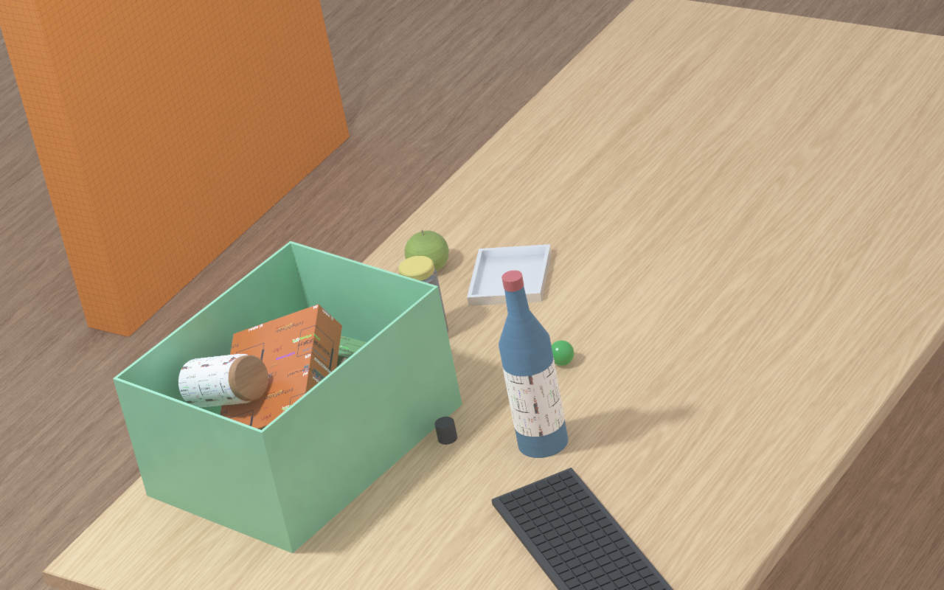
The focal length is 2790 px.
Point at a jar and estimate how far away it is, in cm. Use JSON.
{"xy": [223, 380], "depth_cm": 408.4}
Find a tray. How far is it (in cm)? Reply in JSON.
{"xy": [503, 262], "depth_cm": 459.0}
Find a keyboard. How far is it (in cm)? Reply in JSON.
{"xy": [576, 537], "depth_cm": 394.2}
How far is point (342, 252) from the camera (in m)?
5.904
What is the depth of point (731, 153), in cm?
476.3
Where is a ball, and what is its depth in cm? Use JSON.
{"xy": [563, 352], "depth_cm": 429.5}
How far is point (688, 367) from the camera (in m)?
4.262
